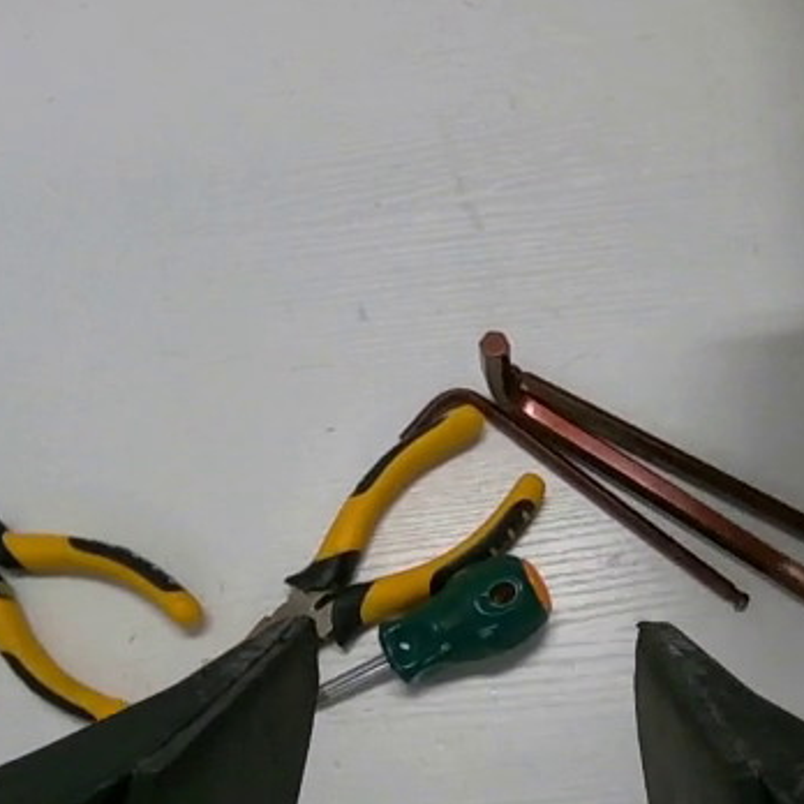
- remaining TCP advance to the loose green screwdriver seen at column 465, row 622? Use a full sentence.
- The fingertips would draw level with the loose green screwdriver seen at column 465, row 622 after a forward move of 9.4 centimetres.
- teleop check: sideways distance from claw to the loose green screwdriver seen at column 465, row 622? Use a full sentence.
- Measured left/right from the fingertips, the loose green screwdriver seen at column 465, row 622 sits 0.9 centimetres to the left.
